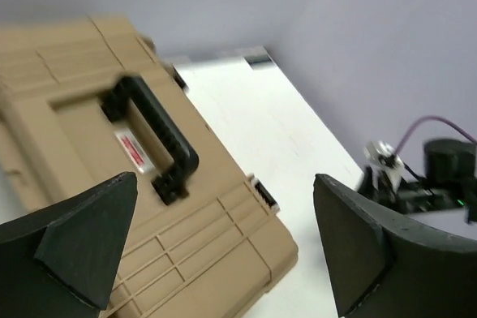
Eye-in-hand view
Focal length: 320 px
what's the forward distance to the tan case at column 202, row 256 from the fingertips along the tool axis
About 4.9 cm.
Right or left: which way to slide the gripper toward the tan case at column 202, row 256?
Left.
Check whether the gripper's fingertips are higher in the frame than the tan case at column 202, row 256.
Yes.
